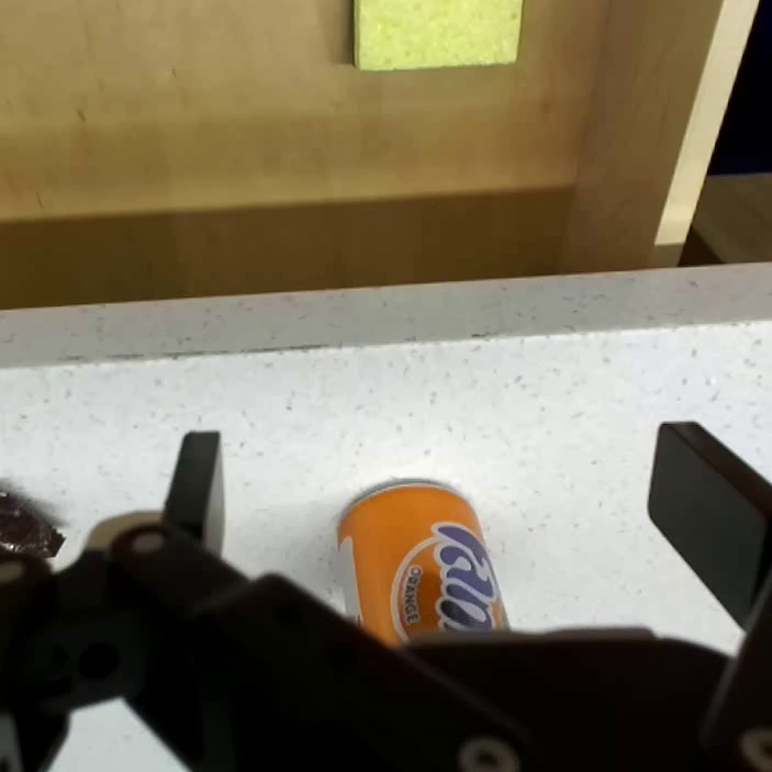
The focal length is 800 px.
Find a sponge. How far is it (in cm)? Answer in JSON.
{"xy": [429, 23], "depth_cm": 33.1}
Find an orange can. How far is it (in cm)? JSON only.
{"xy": [415, 561], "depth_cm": 28.0}
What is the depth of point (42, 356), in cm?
27.3
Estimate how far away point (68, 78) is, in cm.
35.9
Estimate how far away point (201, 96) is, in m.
0.367
